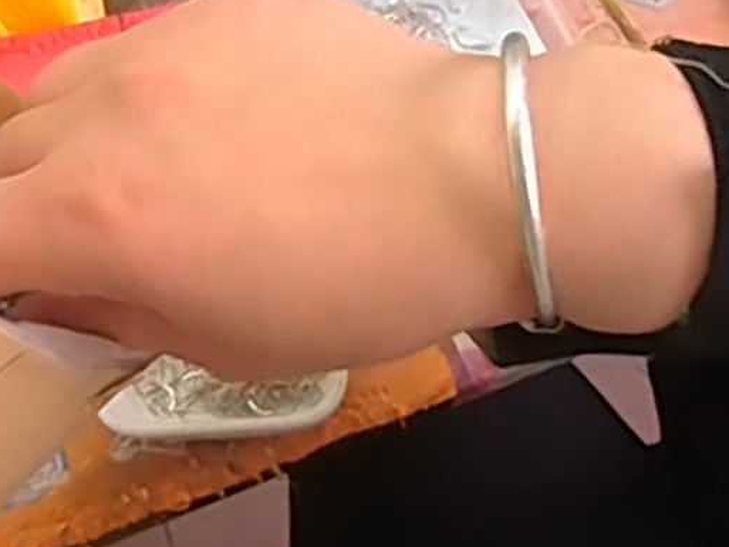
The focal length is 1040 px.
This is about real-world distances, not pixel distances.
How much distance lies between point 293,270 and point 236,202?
17 mm

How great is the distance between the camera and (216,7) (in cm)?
22.0

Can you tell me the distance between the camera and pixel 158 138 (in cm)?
19.7

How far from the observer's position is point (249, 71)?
207mm

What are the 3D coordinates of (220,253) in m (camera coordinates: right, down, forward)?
(-0.026, -0.004, 0.196)

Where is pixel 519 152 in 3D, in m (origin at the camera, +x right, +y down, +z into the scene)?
(0.029, -0.023, 0.192)

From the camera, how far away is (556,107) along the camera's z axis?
0.657 ft

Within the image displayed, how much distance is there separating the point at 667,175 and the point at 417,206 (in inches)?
1.87

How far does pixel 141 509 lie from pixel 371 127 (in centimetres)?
21.0

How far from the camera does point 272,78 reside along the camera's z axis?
207 millimetres

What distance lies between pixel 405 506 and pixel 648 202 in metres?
0.33

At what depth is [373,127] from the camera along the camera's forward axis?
202 millimetres

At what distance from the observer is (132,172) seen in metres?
0.20

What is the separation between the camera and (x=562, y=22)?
419mm

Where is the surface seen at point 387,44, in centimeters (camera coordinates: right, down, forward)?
(0.5, -4.9, 21.6)

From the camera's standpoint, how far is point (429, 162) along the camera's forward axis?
19.8cm
